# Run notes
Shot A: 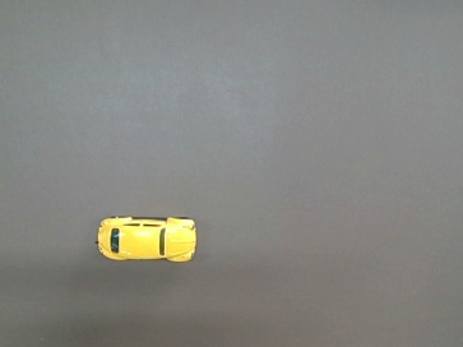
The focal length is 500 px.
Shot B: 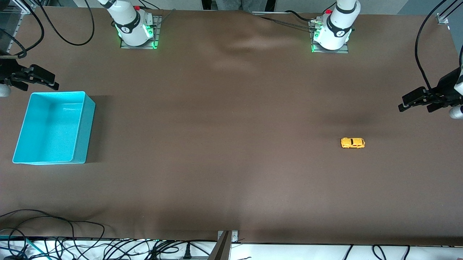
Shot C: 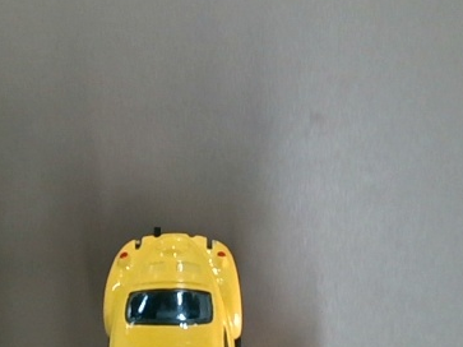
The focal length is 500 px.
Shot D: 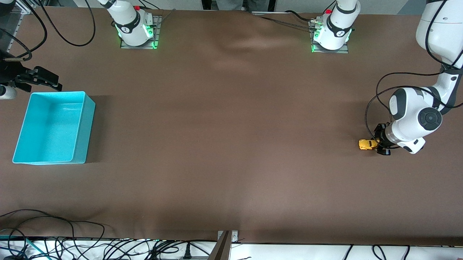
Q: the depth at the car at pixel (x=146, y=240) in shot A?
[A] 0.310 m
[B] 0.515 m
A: B
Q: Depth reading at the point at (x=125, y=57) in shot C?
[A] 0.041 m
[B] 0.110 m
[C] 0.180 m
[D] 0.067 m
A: C
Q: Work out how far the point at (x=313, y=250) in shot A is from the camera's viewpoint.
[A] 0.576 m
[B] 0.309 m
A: A
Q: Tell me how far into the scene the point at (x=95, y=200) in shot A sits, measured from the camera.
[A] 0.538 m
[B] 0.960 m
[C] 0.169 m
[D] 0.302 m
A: A
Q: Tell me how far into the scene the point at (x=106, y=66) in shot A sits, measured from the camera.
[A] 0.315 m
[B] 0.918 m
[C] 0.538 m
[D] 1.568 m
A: C
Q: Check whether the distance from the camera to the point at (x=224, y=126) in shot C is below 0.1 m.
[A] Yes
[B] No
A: B
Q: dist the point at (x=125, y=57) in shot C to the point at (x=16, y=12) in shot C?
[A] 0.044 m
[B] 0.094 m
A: A
